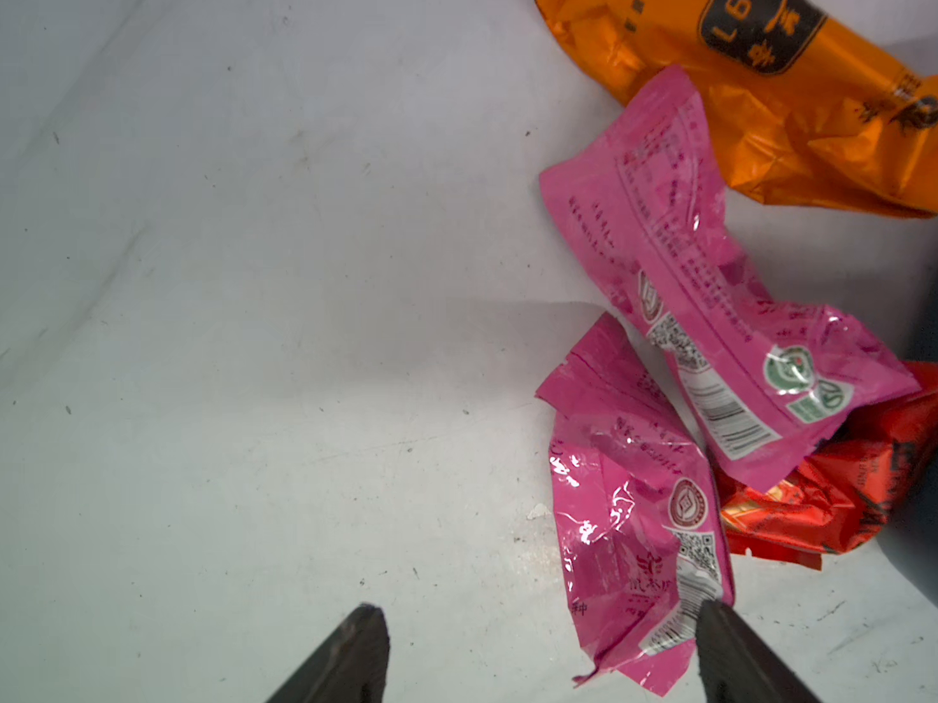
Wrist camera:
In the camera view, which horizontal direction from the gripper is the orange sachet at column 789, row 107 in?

Right.

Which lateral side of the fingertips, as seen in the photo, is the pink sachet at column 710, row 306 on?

Right.

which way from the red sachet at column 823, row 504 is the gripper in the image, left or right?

Left.

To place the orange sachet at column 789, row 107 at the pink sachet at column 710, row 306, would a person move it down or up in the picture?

Down.

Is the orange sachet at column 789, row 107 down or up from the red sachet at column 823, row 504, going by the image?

Up.

